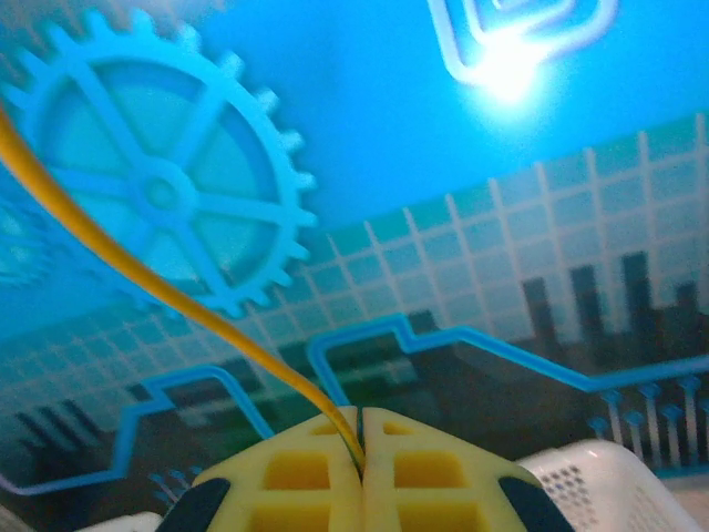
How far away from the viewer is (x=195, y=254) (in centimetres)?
42.5

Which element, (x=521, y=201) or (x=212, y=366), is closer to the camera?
(x=521, y=201)

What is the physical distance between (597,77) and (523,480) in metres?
0.332

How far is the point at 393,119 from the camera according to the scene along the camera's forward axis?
34.0 centimetres

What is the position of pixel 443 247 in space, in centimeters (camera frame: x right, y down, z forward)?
(7.9, -2.1, 39.2)

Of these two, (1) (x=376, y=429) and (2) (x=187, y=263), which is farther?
(2) (x=187, y=263)

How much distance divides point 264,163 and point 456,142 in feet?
0.528

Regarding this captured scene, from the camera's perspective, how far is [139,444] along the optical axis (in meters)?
0.591

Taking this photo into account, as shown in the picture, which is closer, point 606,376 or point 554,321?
point 554,321

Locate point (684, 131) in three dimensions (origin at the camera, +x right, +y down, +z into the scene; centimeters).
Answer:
(24.4, -10.3, 31.9)

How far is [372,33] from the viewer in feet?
1.018

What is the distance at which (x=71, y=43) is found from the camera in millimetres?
336

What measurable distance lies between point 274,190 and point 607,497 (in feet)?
1.484

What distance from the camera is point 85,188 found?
0.400 meters

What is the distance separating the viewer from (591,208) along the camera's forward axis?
1.173ft

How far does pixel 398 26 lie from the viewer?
0.306 meters

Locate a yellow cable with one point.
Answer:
[167, 293]

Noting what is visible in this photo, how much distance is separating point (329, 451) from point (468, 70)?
0.313m
